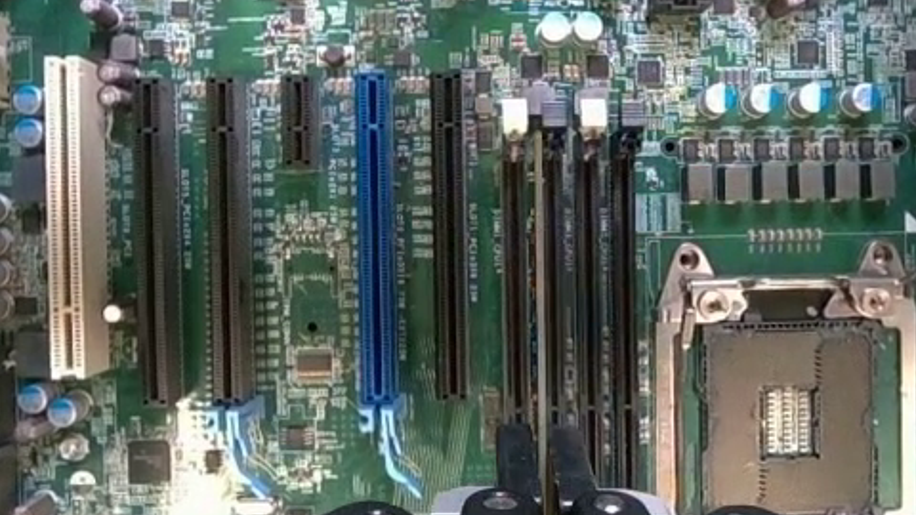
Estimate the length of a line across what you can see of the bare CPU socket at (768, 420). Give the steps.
True size ≈ 4.8 cm
Edge pixels: (707, 420), (871, 420)
Size in the image = 871 - 707 = 164 px
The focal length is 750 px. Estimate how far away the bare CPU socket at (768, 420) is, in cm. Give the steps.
Depth = focal length × true size / size in the image = 750 × 4.8 / 164 = 22.0 cm
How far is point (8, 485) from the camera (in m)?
0.208
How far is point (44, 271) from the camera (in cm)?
21.2
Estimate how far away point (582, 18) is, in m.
0.206
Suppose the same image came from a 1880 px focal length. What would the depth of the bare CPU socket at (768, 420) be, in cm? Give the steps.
Depth = focal length × true size / size in the image = 1880 × 4.8 / 164 = 55.0 cm
